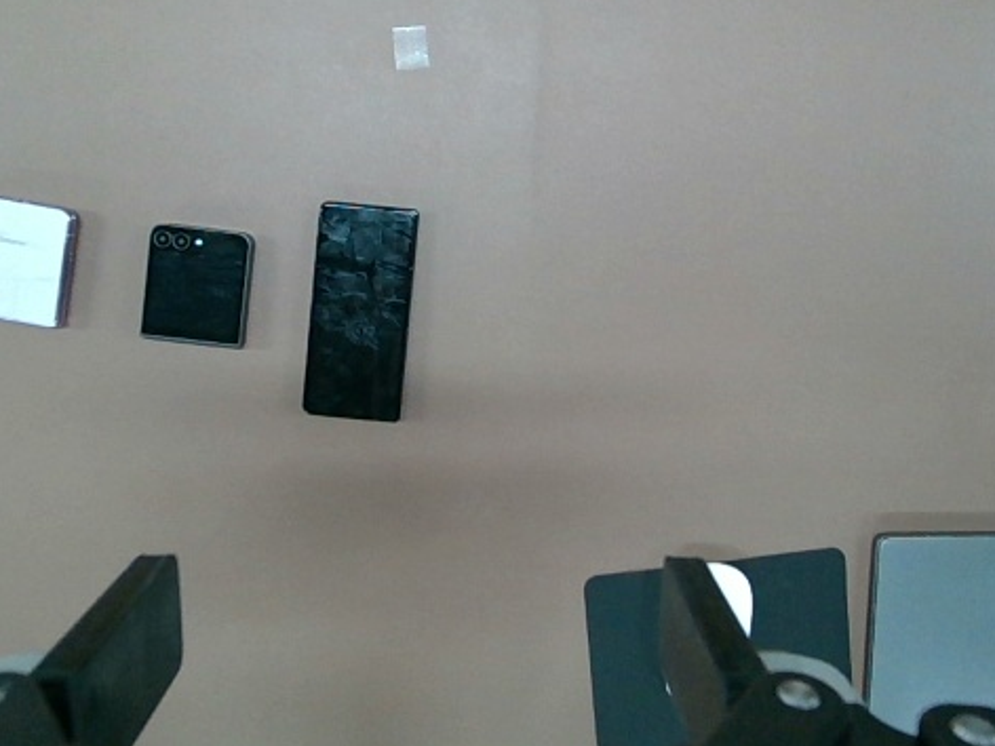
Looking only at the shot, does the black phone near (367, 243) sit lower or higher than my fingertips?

higher

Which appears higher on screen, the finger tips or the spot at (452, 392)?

the spot at (452, 392)

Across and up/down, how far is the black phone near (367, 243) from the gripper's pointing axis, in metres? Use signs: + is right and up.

[-0.068, 0.043]

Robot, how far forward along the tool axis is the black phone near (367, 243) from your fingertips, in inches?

17.0

